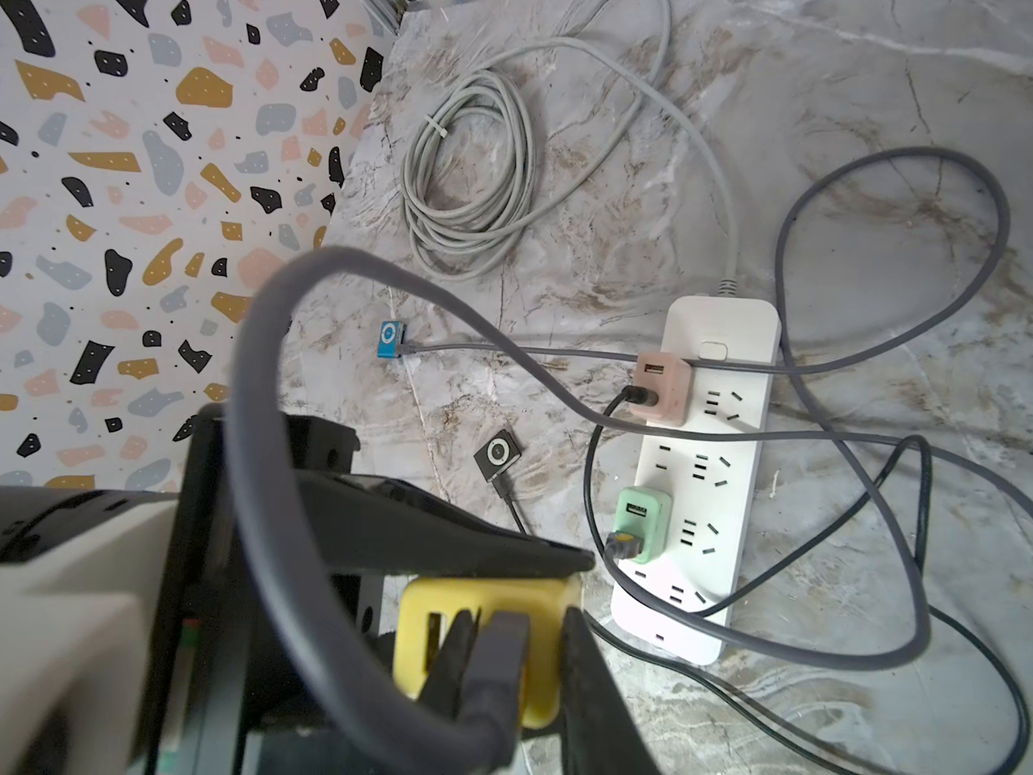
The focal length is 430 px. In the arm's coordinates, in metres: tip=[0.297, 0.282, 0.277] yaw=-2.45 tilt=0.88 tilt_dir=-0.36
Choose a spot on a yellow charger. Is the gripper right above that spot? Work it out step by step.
Yellow charger: at (478, 598)
Spot straight below the gripper: (701, 554)
Offset right in the image ~ -0.009 m
Offset up in the image ~ 0.006 m (as if seen from straight overhead; perspective puts the point's pixel below the landing spot)
Image right, in the arm's axes = (cos(yaw), sin(yaw)) = (cos(-2.45), sin(-2.45)) = (-0.770, -0.638)
Image up, in the arm's axes = (-sin(yaw), cos(yaw)) = (0.638, -0.770)
Move = offset right * image right + offset up * image up = -0.009 * (-0.770, -0.638) + 0.006 * (0.638, -0.770) = (0.011, 0.001) m
New position = tip + move = (0.297, 0.282) + (0.011, 0.001) = (0.308, 0.283) m
Length of the move = sqrt(0.011**2 + 0.001**2) = 0.011 m
Lined up (within 0.02 m)? 0.011 < 0.02, so yes
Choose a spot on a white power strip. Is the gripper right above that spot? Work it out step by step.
White power strip: at (705, 482)
Spot straight below the gripper: (701, 554)
Offset right in the image ~ 0.007 m
Offset up in the image ~ 0.043 m
Image right, in the arm's axes = (cos(yaw), sin(yaw)) = (cos(-2.45), sin(-2.45)) = (-0.770, -0.638)
Image up, in the arm's axes = (-sin(yaw), cos(yaw)) = (0.638, -0.770)
Move = offset right * image right + offset up * image up = 0.007 * (-0.770, -0.638) + 0.043 * (0.638, -0.770) = (0.022, -0.038) m
New position = tip + move = (0.297, 0.282) + (0.022, -0.038) = (0.319, 0.244) m
Length of the move = sqrt(0.022**2 + (-0.038)**2) = 0.044 m
Lined up (within 0.02 m)? 0.044 >= 0.02, so no
